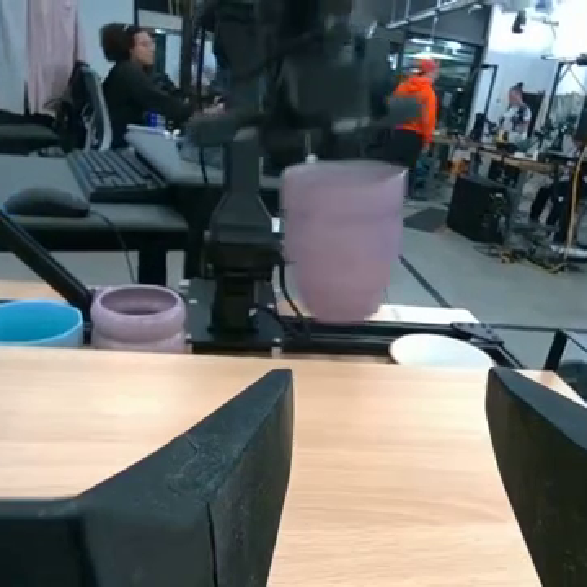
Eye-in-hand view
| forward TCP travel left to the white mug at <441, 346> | 336 mm |
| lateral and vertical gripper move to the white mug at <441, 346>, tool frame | 75 mm to the right; 155 mm down |
